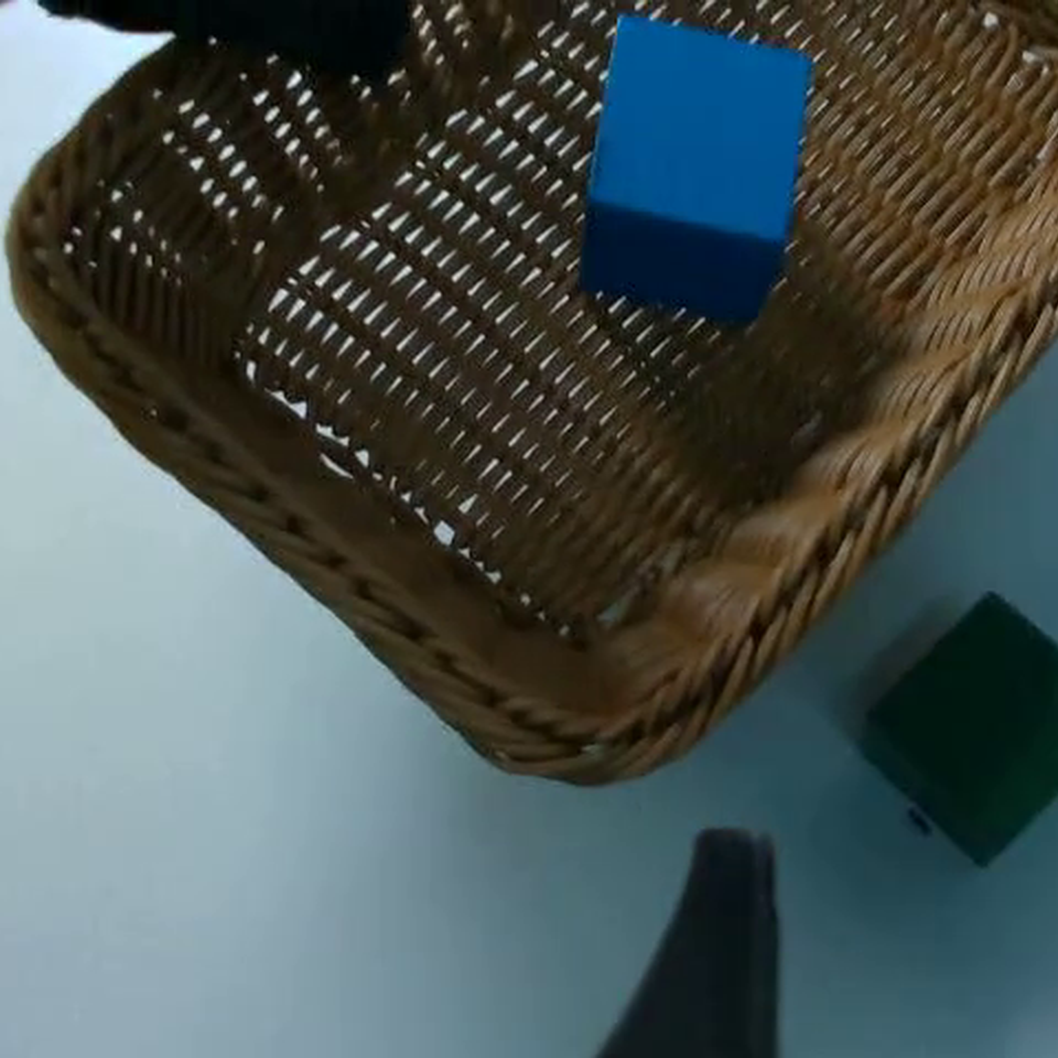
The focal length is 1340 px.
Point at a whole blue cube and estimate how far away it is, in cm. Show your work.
Position in the image: (695, 166)
Endpoints: (596, 155), (793, 189)
Span in the image = sqrt((793 - 596)**2 + (189 - 155)**2) = 200 px
True span ~ 4.0 cm
Depth = focal length * true span / span in the image = 1340 * 4.0 / 200 = 26.8 cm
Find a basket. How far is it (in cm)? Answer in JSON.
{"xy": [578, 508], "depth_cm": 37.1}
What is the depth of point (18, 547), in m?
0.436
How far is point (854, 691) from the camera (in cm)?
40.3
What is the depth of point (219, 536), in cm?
43.2
